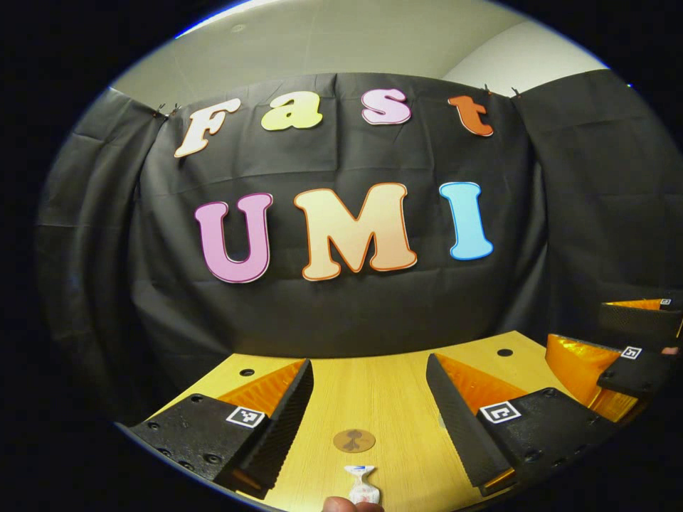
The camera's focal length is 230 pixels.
**the depth at the point at (288, 158)? Roughly is fine.**
66 centimeters

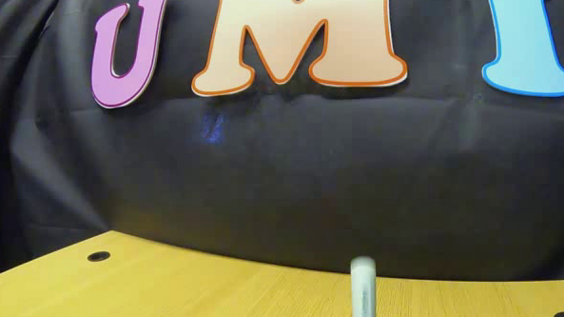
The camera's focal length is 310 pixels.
**the depth at the point at (515, 137)? Roughly is fine.**
36 centimeters

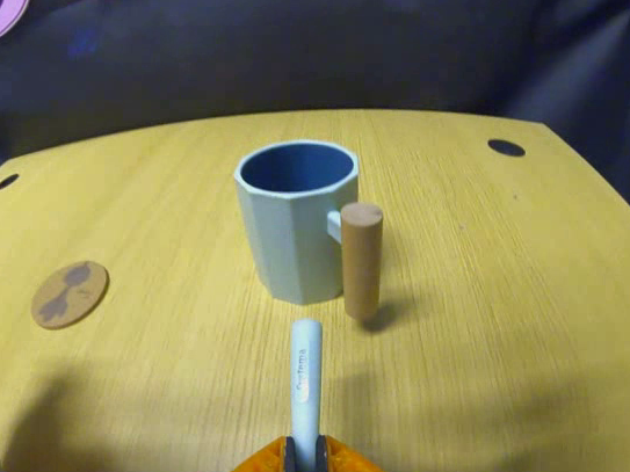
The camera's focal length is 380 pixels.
**the depth at the point at (529, 389)? Roughly is fine.**
19 centimeters

